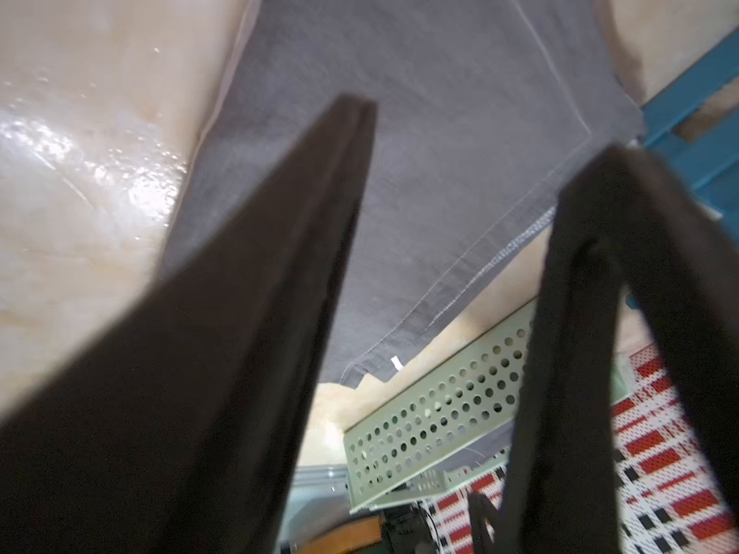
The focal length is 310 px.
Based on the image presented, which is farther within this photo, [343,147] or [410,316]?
[410,316]

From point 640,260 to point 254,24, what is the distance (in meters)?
0.155

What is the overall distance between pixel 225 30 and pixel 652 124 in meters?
0.269

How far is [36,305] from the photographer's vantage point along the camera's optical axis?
129 millimetres

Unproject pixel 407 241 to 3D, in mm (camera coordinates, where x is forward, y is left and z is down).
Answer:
(218, -26, -24)

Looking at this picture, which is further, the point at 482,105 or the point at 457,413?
the point at 457,413

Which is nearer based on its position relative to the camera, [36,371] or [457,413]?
[36,371]

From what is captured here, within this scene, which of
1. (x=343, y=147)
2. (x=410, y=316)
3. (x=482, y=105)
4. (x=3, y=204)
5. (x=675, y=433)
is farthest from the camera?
(x=675, y=433)

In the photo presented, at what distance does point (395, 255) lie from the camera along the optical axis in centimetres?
22.1

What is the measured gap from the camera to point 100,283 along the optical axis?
0.139 metres

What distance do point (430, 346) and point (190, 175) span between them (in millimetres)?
257

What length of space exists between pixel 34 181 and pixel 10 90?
3.2 centimetres

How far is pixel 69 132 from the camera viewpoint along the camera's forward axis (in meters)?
0.125

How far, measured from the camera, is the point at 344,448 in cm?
39.6

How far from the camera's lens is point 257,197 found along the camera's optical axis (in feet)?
0.212

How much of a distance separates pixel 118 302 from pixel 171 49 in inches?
4.35

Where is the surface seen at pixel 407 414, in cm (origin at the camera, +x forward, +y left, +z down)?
(36.2, -4.2, 14.7)

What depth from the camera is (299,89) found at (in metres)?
0.144

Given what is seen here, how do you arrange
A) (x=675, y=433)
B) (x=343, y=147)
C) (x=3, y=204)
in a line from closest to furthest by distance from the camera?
(x=343, y=147)
(x=3, y=204)
(x=675, y=433)

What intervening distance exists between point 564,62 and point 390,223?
0.130 metres

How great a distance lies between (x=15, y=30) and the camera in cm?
10.6

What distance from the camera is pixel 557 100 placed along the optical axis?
194mm

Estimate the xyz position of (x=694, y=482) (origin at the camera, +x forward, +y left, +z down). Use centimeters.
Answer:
(54.5, -53.3, 31.7)
